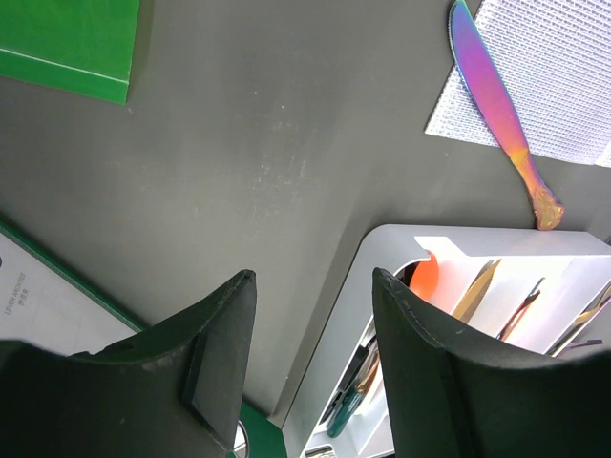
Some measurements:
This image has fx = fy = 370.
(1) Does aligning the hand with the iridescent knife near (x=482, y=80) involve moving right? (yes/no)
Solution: Yes
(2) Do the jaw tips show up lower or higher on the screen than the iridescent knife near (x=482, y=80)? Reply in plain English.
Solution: In the photo, the jaw tips appear lower than the iridescent knife near (x=482, y=80).
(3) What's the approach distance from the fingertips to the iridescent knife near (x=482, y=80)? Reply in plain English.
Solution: 112 mm more.
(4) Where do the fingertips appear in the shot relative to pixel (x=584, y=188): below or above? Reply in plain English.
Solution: In the shot, the fingertips are below pixel (x=584, y=188).
